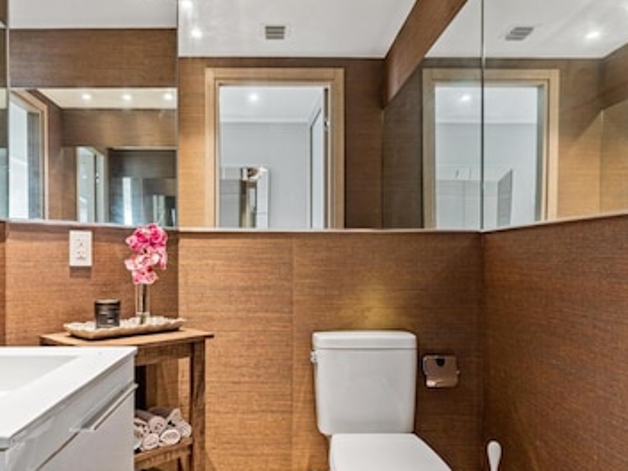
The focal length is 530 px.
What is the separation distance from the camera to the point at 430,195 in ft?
7.47

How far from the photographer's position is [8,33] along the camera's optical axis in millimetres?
1609

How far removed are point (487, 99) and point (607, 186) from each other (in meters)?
0.83

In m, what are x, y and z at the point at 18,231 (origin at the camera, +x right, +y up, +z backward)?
(-0.98, 0.01, -1.66)

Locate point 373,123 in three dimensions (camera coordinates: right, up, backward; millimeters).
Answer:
(241, 465, -2247)

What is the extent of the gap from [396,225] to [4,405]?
5.56 ft

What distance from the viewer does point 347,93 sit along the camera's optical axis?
223 centimetres

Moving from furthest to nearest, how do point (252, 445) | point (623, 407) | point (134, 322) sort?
point (252, 445), point (134, 322), point (623, 407)

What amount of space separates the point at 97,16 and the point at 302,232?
1118 millimetres

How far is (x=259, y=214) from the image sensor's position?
85.6 inches

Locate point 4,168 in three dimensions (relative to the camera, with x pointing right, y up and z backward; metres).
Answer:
(-0.98, 0.21, -1.59)

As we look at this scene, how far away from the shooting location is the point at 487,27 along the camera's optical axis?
2.23 m

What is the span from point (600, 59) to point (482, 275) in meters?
0.96

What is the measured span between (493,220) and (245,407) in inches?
49.8

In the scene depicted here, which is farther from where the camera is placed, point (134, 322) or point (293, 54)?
point (293, 54)

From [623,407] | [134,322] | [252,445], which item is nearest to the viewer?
[623,407]

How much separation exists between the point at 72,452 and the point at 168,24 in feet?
5.54

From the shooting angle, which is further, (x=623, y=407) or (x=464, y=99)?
(x=464, y=99)

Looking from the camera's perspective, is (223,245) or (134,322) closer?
(134,322)

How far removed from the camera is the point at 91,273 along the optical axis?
5.98ft

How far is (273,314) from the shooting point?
2.17m

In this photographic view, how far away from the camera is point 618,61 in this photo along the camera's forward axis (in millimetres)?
1525

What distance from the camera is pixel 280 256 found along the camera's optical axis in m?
2.18
